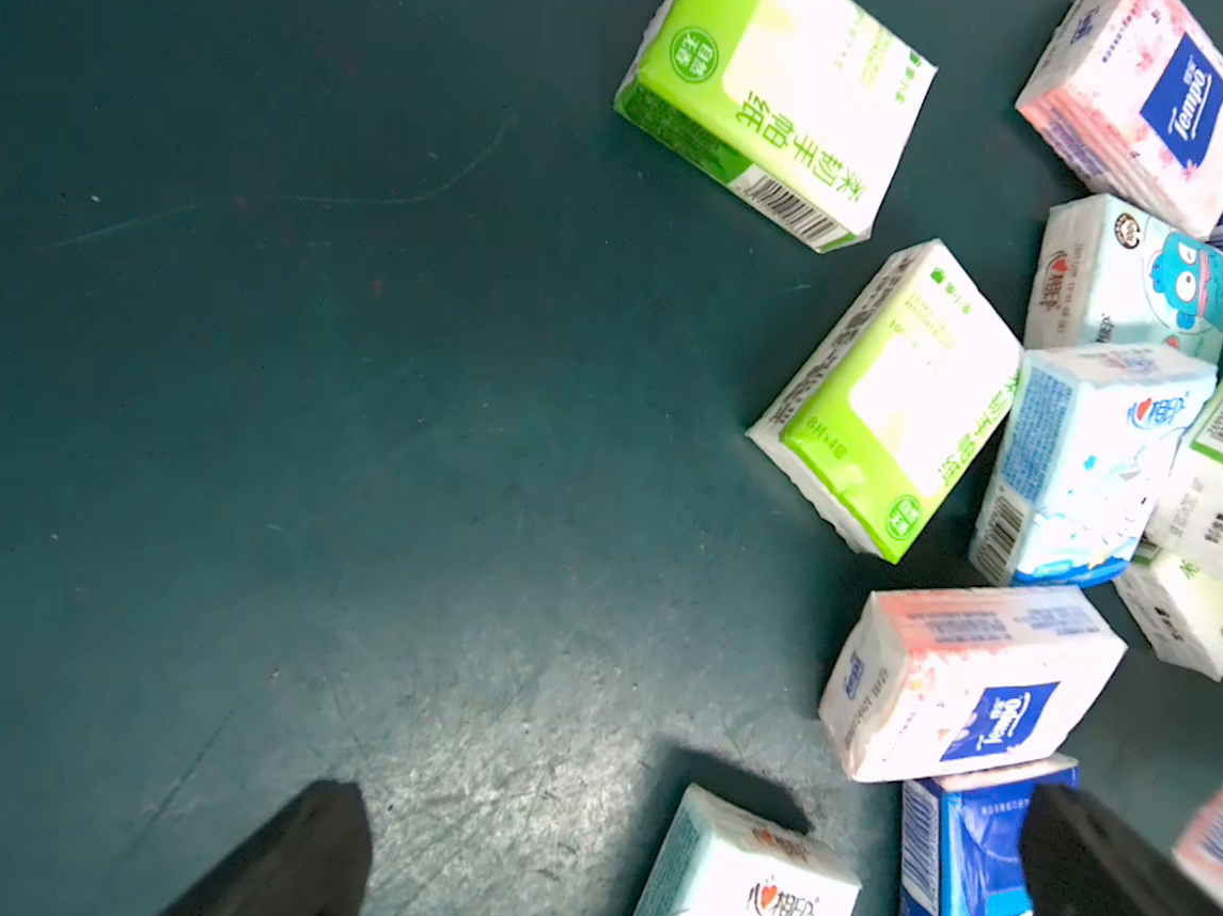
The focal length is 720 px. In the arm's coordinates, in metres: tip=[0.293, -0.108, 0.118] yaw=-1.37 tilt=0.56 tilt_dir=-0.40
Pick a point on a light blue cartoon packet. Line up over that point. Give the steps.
Light blue cartoon packet: pixel (747, 899)
Spot straight below the gripper: (568, 616)
Gap right in the picture ≈ 0.043 m
Gap up in the picture ≈ -0.069 m
Picture right, in the arm's axes = (cos(yaw), sin(yaw)) = (cos(-1.37), sin(-1.37)) = (0.199, -0.980)
Picture up, in the arm's axes = (-sin(yaw), cos(yaw)) = (0.980, 0.199)
Move = gap right · picture right + gap up · picture up = 0.043 · (0.199, -0.980) + (-0.069) · (0.980, 0.199) = (-0.059, -0.056) m
New position = tip + move = (0.293, -0.108) + (-0.059, -0.056) = (0.234, -0.164) m
Distance to move = √((-0.059)² + (-0.056)²) = 0.081 m
Lined up before moving (within 0.02 m)? 0.081 ≥ 0.02, so no
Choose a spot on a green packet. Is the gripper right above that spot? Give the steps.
Green packet: pixel (775, 84)
Spot straight below the gripper: (568, 616)
Gap right in the picture ≈ 0.049 m
Gap up in the picture ≈ 0.130 m
Picture right, in the arm's axes = (cos(yaw), sin(yaw)) = (cos(-1.37), sin(-1.37)) = (0.199, -0.980)
Picture up, in the arm's axes = (-sin(yaw), cos(yaw)) = (0.980, 0.199)
Move = gap right · picture right + gap up · picture up = 0.049 · (0.199, -0.980) + 0.130 · (0.980, 0.199) = (0.137, -0.022) m
New position = tip + move = (0.293, -0.108) + (0.137, -0.022) = (0.430, -0.130) m
Distance to move = √(0.137² + (-0.022)²) = 0.139 m
Lined up (within 0.02 m)? 0.139 ≥ 0.02, so no
